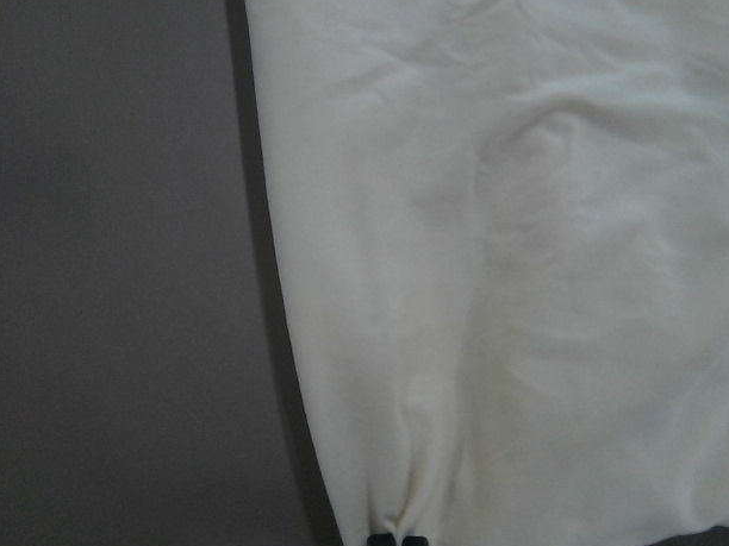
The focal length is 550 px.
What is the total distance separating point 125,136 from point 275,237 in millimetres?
56

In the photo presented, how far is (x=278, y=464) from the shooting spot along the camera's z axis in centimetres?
16.2

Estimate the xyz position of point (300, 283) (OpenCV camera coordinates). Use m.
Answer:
(-0.020, 0.003, 0.173)

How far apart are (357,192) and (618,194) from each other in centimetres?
9.9

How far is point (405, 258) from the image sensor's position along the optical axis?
0.605 feet

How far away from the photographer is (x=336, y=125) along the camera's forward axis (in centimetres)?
18.7

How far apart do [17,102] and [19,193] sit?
2.9 centimetres

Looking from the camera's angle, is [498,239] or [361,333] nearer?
[361,333]

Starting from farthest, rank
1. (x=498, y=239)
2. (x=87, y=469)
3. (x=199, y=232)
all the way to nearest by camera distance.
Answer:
(x=498, y=239) > (x=199, y=232) > (x=87, y=469)

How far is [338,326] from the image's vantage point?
0.564ft

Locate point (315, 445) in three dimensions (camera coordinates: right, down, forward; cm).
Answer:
(-1.5, 5.1, 16.3)

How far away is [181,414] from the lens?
159mm

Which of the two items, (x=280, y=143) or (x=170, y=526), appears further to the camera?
(x=280, y=143)

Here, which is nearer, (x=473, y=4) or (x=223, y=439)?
(x=223, y=439)

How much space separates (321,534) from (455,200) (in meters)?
0.115

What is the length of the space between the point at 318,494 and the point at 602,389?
0.100 meters

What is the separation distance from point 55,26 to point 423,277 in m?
0.144

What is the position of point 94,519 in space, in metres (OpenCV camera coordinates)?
(-0.073, 0.067, 0.149)

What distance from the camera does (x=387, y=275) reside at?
181mm

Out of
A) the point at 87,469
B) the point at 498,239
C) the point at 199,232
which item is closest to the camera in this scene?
the point at 87,469

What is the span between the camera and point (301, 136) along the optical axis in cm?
18.3

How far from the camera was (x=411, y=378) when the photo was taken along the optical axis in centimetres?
17.3

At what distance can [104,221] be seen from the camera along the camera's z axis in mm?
166
